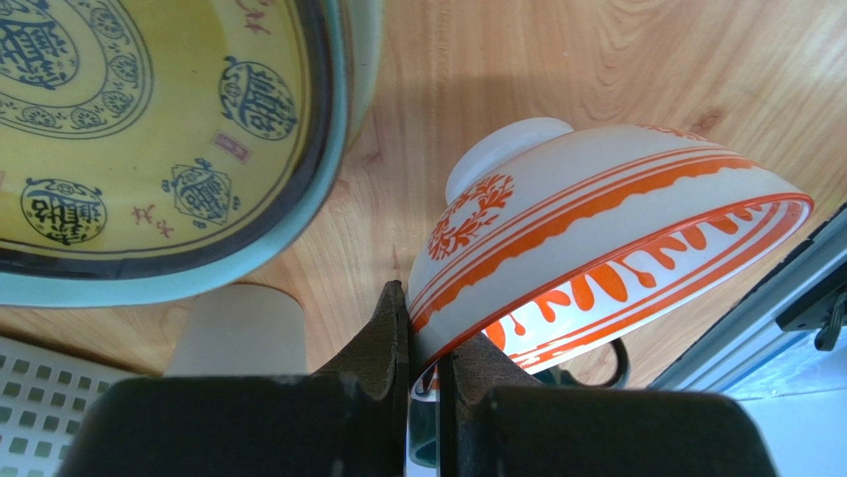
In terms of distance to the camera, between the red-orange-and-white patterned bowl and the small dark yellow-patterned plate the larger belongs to the small dark yellow-patterned plate.
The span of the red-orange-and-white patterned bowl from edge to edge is 7.8cm.
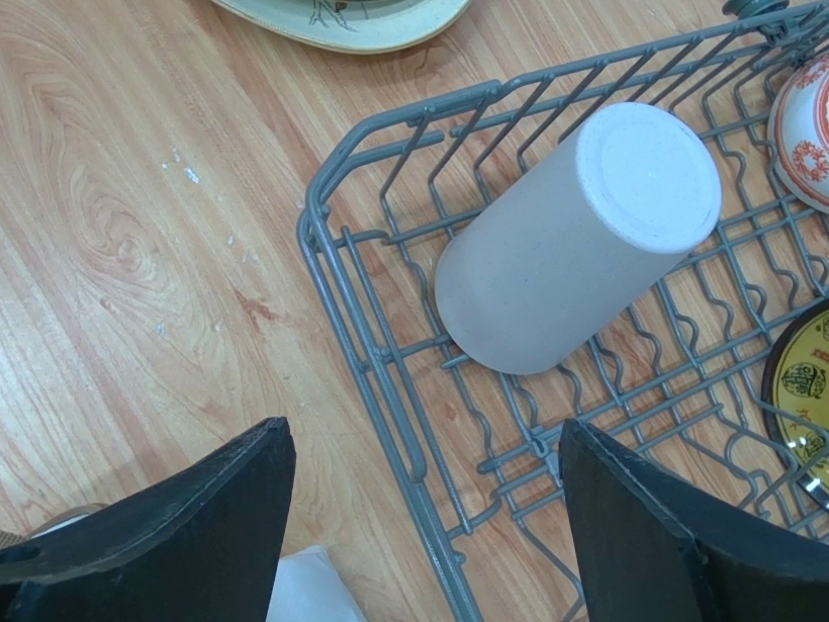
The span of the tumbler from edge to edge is 6.6cm.
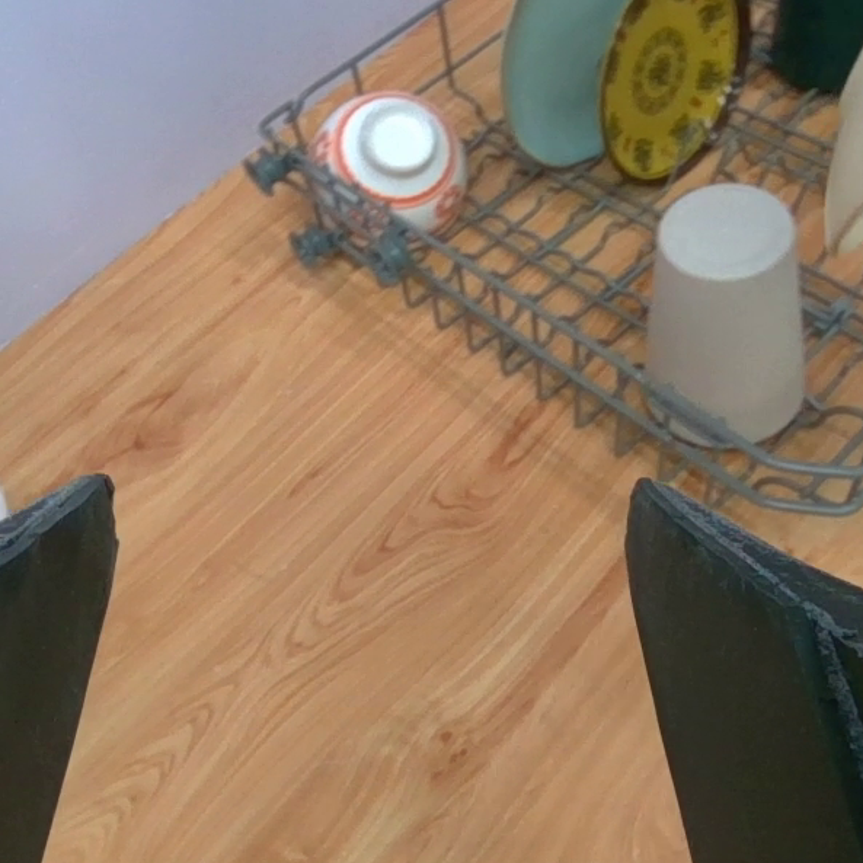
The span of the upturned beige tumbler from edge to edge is 7.1cm.
